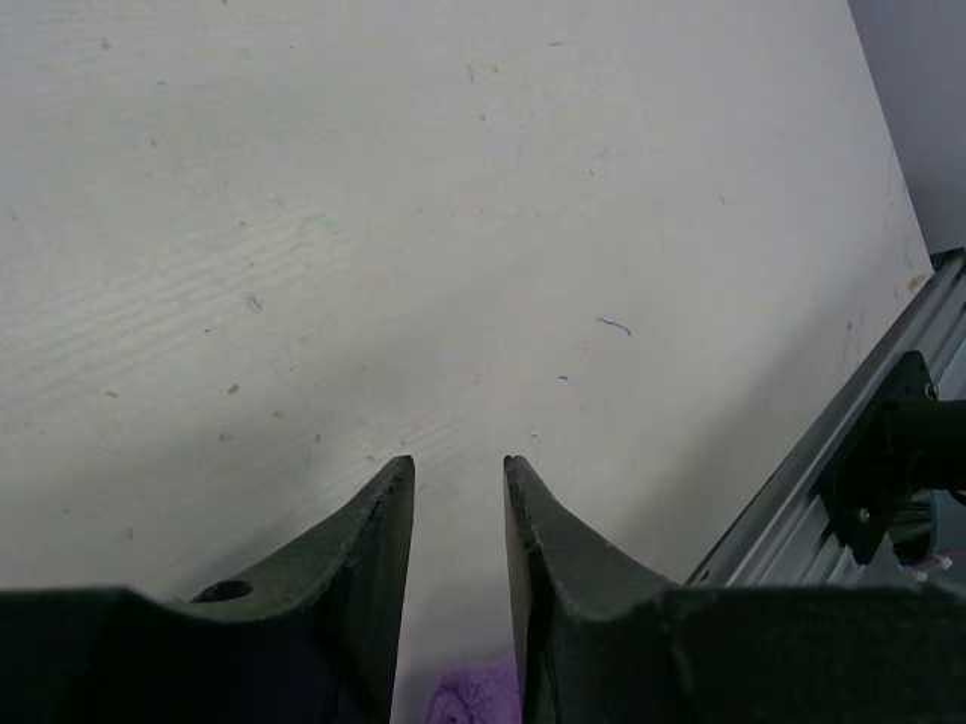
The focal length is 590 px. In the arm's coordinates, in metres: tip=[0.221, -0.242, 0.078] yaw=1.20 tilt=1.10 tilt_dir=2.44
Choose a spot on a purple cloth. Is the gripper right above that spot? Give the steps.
Purple cloth: pixel (474, 694)
Spot straight below the gripper: (356, 463)
Offset right in the picture ≈ 0.044 m
Offset up in the picture ≈ -0.083 m
Picture right, in the arm's axes = (cos(yaw), sin(yaw)) = (cos(1.20), sin(1.20)) = (0.362, 0.932)
Picture up, in the arm's axes = (-sin(yaw), cos(yaw)) = (-0.932, 0.362)
Move = offset right × picture right + offset up × picture up = 0.044 × (0.362, 0.932) + (-0.083) × (-0.932, 0.362) = (0.093, 0.011) m
Goal = tip + move = (0.221, -0.242) + (0.093, 0.011) = (0.314, -0.231) m
Distance to move = √(0.093² + 0.011²) = 0.094 m
Lined up (within 0.02 m)? 0.094 ≥ 0.02, so no
